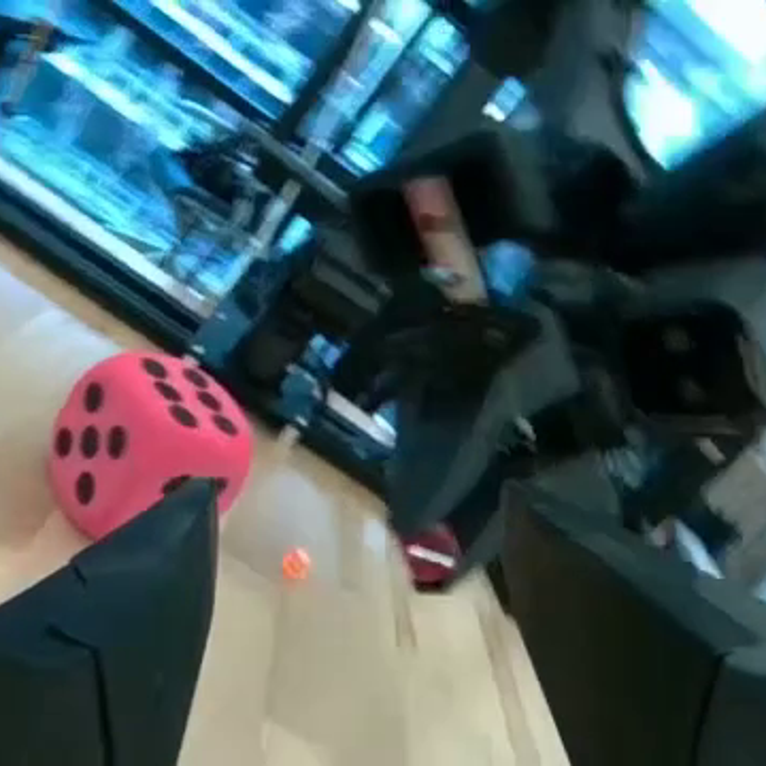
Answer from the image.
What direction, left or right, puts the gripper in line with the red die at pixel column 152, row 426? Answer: left
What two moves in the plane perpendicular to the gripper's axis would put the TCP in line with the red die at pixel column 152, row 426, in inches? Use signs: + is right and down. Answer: (-3.0, 2.9)
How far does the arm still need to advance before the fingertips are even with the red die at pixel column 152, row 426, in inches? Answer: 8.3
